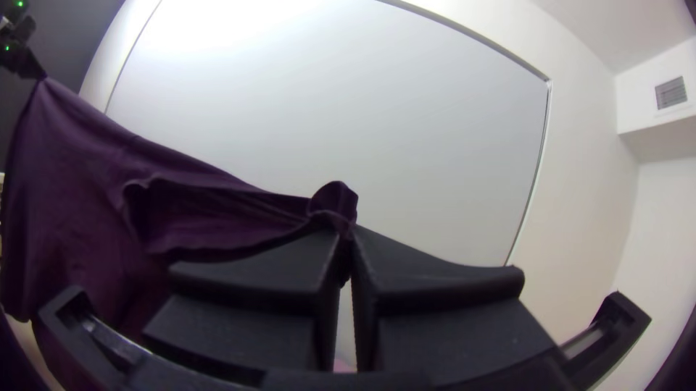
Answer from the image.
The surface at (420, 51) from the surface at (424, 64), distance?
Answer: 19 mm.
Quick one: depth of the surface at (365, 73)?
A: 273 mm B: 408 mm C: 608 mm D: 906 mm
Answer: A
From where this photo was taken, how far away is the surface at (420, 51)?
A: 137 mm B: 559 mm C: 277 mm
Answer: C
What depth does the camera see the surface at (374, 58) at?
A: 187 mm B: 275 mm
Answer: B
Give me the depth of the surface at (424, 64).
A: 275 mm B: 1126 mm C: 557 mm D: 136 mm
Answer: A
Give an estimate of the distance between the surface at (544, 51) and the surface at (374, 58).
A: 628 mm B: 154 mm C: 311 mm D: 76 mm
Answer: C
